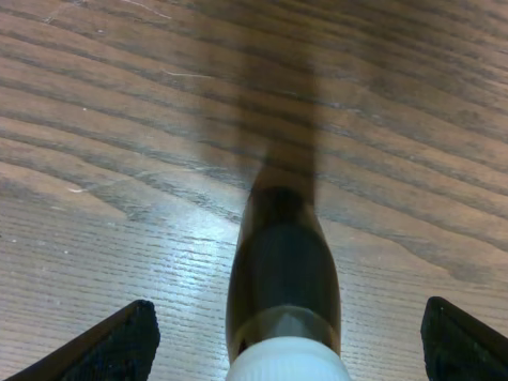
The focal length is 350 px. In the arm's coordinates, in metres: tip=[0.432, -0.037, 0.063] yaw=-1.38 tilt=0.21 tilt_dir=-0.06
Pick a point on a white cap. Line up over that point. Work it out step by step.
White cap: pixel (285, 360)
Going straight down, the gripper lands at: (270, 225)
Gap right in the picture ≈ 0.000 m
Gap up in the picture ≈ 0.008 m (as if seen from straight overhead; perspective puts the point's pixel below the landing spot)
Picture right, in the arm's axes = (cos(yaw), sin(yaw)) = (cos(-1.38), sin(-1.38)) = (0.190, -0.982)
Picture up, in the arm's axes = (-sin(yaw), cos(yaw)) = (0.982, 0.190)
Move = gap right * picture right + gap up * picture up = 0.000 * (0.190, -0.982) + 0.008 * (0.982, 0.190) = (0.008, 0.002) m
Goal = tip + move = (0.432, -0.037) + (0.008, 0.002) = (0.440, -0.035) m
Length of the move = sqrt(0.008^2 + 0.002^2) = 0.008 m
Already lined up (within 0.02 m)? 0.008 < 0.02, so yes
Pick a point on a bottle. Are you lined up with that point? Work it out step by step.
Bottle: pixel (285, 299)
Going straight down, the gripper lands at: (270, 225)
Gap right in the picture ≈ 0.001 m
Gap up in the picture ≈ 0.010 m (as if seen from straight overhead; perspective puts the point's pixel below the landing spot)
Picture right, in the arm's axes = (cos(yaw), sin(yaw)) = (cos(-1.38), sin(-1.38)) = (0.190, -0.982)
Picture up, in the arm's axes = (-sin(yaw), cos(yaw)) = (0.982, 0.190)
Move = gap right * picture right + gap up * picture up = 0.001 * (0.190, -0.982) + 0.010 * (0.982, 0.190) = (0.010, 0.001) m
Goal = tip + move = (0.432, -0.037) + (0.010, 0.001) = (0.442, -0.036) m
Length of the move = sqrt(0.010^2 + 0.001^2) = 0.010 m
Lined up (within 0.02 m)? 0.010 < 0.02, so yes
